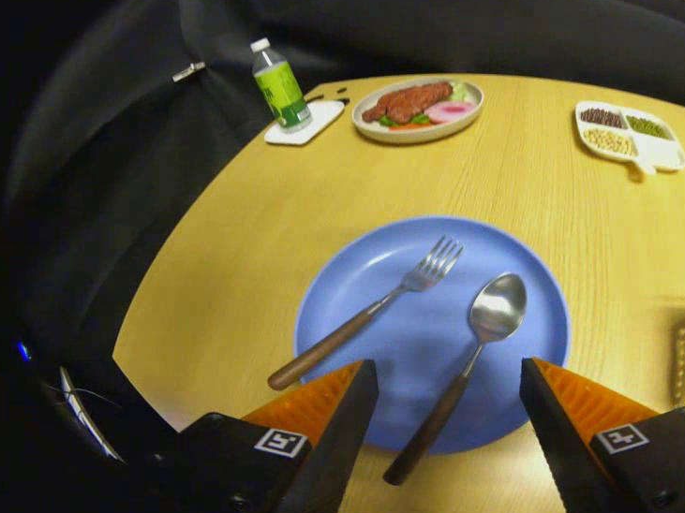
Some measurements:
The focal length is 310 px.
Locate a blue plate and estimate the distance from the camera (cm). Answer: (538,309), 18.7 cm
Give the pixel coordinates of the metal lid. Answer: Not in this picture.
